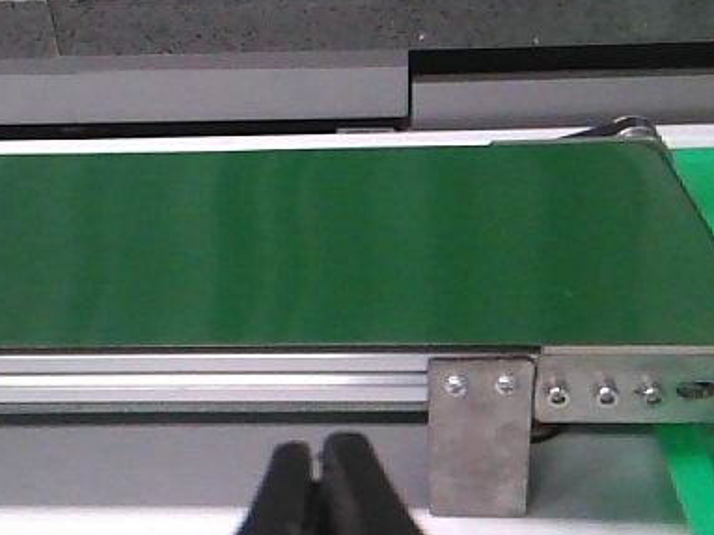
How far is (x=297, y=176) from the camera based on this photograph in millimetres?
394

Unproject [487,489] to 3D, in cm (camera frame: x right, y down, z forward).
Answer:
(4.4, 7.6, 31.7)

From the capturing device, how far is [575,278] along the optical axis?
0.32 m

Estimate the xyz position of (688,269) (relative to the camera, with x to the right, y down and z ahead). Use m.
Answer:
(0.114, 0.001, 0.325)

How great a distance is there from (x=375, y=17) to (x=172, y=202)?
229 millimetres

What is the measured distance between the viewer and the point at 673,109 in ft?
1.96

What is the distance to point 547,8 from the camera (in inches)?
21.44

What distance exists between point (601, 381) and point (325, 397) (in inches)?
3.41

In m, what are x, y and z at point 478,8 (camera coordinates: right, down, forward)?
(0.071, -0.153, 0.545)

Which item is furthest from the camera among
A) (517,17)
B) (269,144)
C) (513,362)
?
(269,144)

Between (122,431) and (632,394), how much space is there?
19.6 cm

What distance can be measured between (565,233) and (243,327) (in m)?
0.13

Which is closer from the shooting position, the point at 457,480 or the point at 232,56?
the point at 457,480

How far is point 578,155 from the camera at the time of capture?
0.41 metres

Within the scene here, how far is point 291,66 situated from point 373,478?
50.5 cm

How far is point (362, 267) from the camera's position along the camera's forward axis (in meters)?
0.33

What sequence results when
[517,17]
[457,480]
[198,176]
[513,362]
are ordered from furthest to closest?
[517,17], [198,176], [457,480], [513,362]

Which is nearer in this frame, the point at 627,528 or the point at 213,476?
the point at 627,528

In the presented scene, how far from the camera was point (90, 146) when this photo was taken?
1.947ft

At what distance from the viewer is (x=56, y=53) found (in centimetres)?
56.5

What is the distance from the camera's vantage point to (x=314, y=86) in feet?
1.94

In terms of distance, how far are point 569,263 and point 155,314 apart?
146 mm
